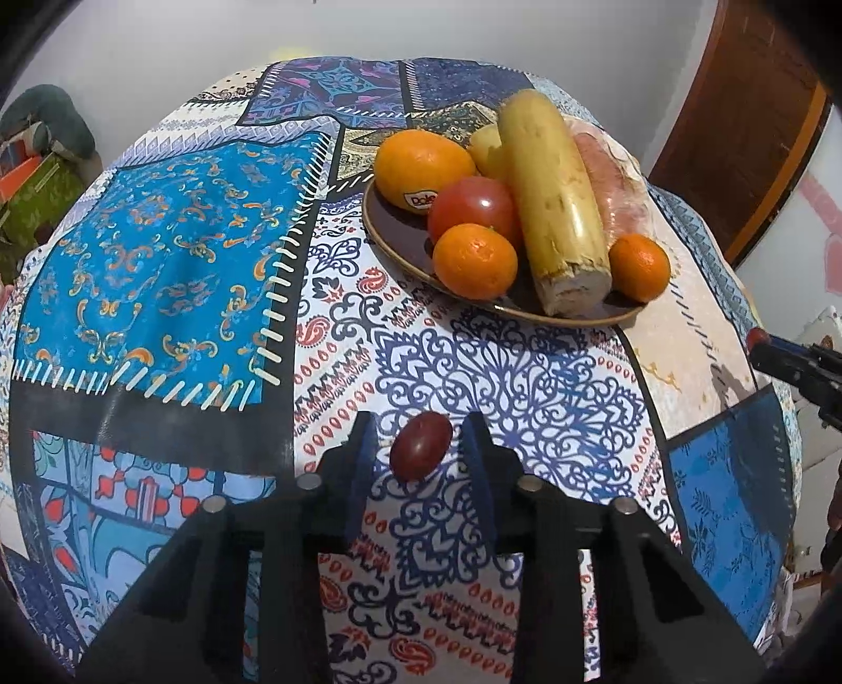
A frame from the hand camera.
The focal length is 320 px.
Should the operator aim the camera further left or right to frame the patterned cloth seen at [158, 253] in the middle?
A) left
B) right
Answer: A) left
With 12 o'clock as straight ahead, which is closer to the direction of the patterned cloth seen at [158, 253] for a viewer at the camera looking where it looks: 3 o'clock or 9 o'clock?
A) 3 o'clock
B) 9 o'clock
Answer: B) 9 o'clock
